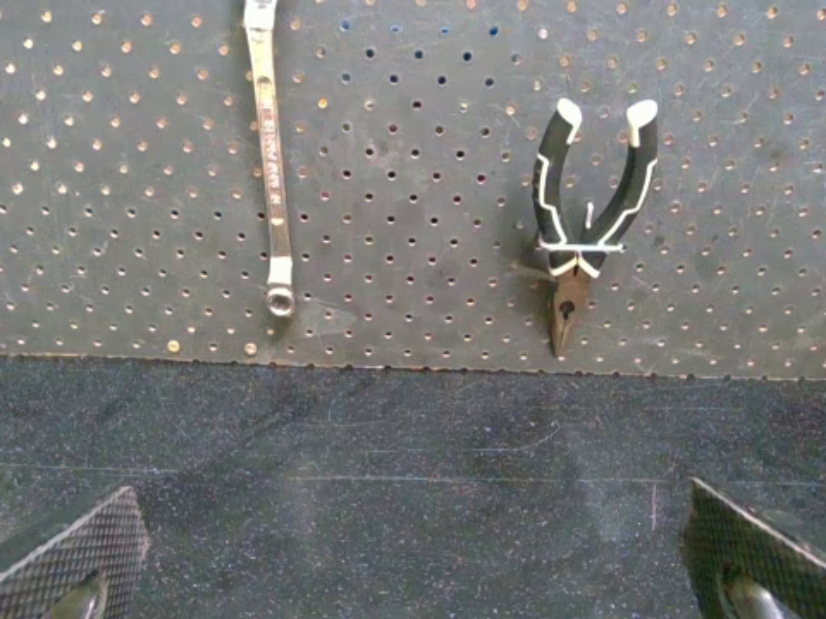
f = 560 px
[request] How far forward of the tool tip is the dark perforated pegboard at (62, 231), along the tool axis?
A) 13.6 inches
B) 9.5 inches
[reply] B
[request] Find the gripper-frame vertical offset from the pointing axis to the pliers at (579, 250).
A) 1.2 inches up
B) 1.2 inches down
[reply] B
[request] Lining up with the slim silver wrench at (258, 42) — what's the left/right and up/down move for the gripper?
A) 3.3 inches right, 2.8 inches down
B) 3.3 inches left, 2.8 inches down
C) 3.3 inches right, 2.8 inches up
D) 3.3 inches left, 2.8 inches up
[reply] D
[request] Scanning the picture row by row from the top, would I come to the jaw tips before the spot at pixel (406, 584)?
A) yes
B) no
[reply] A
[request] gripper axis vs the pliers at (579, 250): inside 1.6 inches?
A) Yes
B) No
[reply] B
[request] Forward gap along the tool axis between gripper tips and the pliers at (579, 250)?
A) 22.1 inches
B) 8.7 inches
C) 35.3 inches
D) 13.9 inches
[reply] B
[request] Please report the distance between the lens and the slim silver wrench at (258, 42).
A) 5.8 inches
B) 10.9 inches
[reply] B
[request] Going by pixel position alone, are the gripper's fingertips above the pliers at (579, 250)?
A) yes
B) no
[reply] B
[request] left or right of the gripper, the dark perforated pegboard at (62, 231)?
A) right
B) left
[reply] B
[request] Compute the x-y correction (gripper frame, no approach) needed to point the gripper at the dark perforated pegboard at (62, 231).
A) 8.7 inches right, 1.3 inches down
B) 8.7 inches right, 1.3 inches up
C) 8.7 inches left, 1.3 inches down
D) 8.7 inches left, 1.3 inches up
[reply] C
